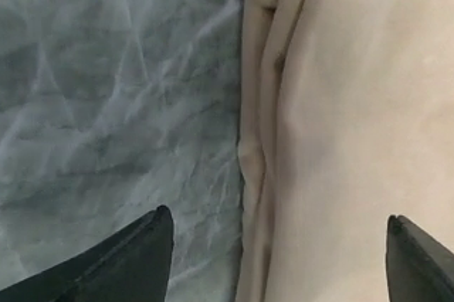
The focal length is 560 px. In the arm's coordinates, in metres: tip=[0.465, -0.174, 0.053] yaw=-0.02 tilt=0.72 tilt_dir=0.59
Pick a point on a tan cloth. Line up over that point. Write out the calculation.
Tan cloth: at (451, 27)
Spot straight below the gripper: (206, 163)
Gap right in the picture ≈ 0.084 m
Gap up in the picture ≈ 0.037 m
Picture right, in the arm's axes = (cos(yaw), sin(yaw)) = (cos(-0.02), sin(-0.02)) = (1.000, -0.020)
Picture up, in the arm's axes = (-sin(yaw), cos(yaw)) = (0.020, 1.000)
Move = gap right · picture right + gap up · picture up = 0.084 · (1.000, -0.020) + 0.037 · (0.020, 1.000) = (0.085, 0.035) m
New position = tip + move = (0.465, -0.174) + (0.085, 0.035) = (0.550, -0.139) m
Length of the move = √(0.085² + 0.035²) = 0.092 m
Lined up before moving (within 0.02 m)? 0.092 ≥ 0.02, so no
